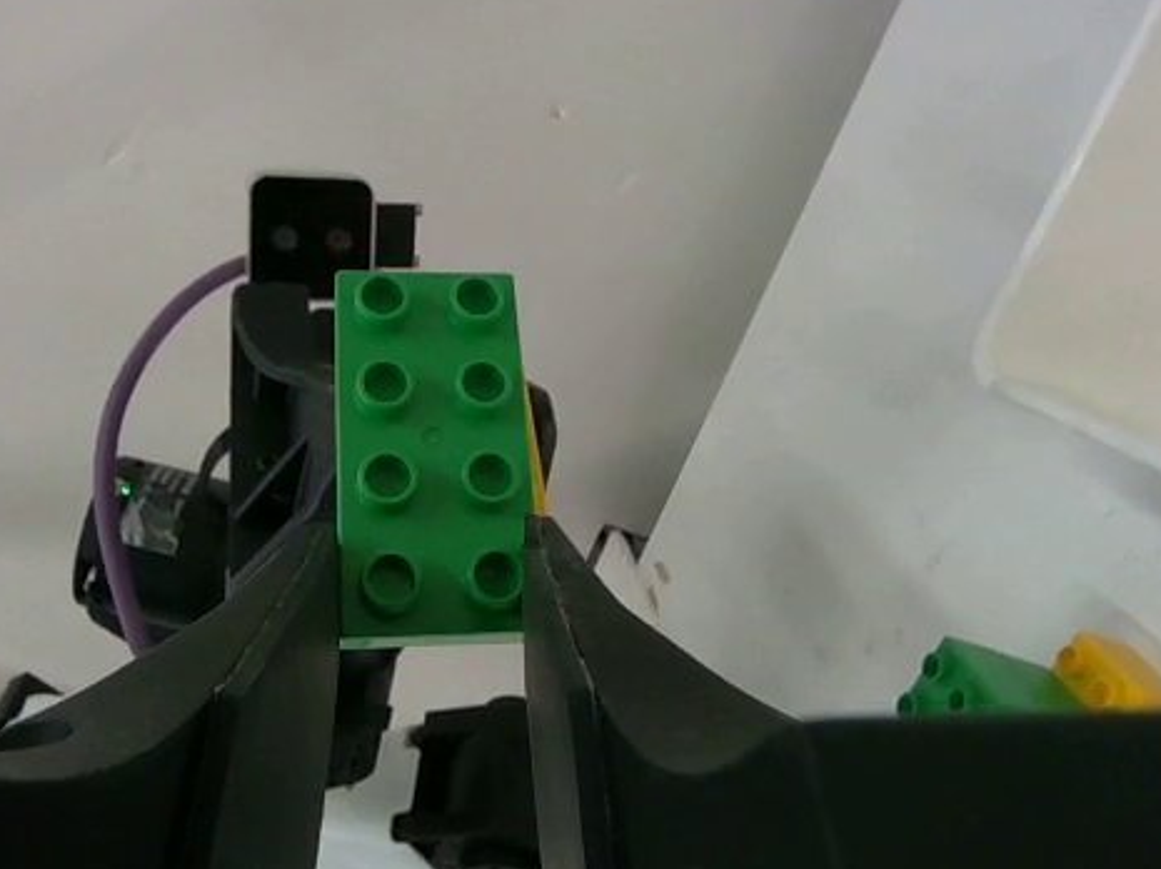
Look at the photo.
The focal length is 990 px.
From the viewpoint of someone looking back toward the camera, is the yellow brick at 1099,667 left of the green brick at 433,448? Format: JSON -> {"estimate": "yes"}
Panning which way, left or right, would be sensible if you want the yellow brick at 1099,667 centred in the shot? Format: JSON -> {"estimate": "right"}
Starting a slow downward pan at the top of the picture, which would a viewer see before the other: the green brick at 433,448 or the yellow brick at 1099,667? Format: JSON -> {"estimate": "the green brick"}
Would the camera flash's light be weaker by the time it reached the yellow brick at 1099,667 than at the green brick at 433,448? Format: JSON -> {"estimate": "yes"}
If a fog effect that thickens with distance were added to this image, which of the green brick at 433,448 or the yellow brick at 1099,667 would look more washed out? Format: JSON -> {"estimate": "the yellow brick"}
